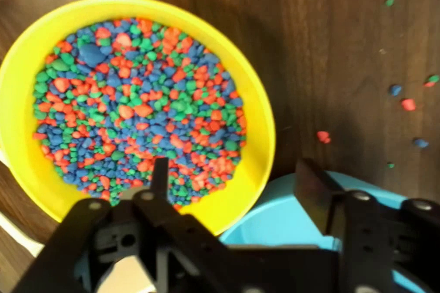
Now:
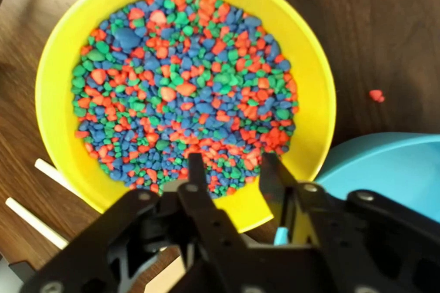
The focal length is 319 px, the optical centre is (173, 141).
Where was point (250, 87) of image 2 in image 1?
[204, 117]
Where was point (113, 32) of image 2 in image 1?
[79, 47]
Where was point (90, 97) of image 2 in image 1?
[51, 102]
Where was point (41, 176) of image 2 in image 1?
[0, 165]
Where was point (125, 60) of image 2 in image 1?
[89, 73]
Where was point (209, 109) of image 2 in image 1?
[163, 131]
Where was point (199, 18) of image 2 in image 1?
[163, 47]
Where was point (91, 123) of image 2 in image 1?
[50, 127]
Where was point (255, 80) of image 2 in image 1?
[209, 111]
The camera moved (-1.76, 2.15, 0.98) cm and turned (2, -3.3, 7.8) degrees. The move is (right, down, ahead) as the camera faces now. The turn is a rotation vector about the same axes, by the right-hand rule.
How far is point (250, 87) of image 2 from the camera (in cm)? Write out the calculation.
Match in image 1: (204, 117)
Lens distortion: small
With the camera's turn undone = (204, 117) rotated by (-2, 3.3, -7.8) degrees = (220, 123)
Disparity in y = 123 − 87 = 36 px
Pixels from centre = 123 − 141 = -18 px
Depth = (focal length × move down − pixels from centre × move ahead) / disparity = (319 × 2.15 − (-18) × 0.98) / 36 = (685.85 − (-17.64)) / 36 = 703.49 / 36 = 19.5 cm
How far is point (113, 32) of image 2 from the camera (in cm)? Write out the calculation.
Match in image 1: (79, 47)
Lens distortion: small
With the camera's turn undone = (79, 47) rotated by (-2, 3.3, -7.8) degrees = (89, 72)
Disparity in y = 72 − 32 = 40 px
Pixels from centre = 72 − 141 = -69 px
Depth = (focal length × move down − pixels from centre × move ahead) / disparity = (319 × 2.15 − (-69) × 0.98) / 40 = (685.85 − (-67.62)) / 40 = 753.47 / 40 = 18.8 cm
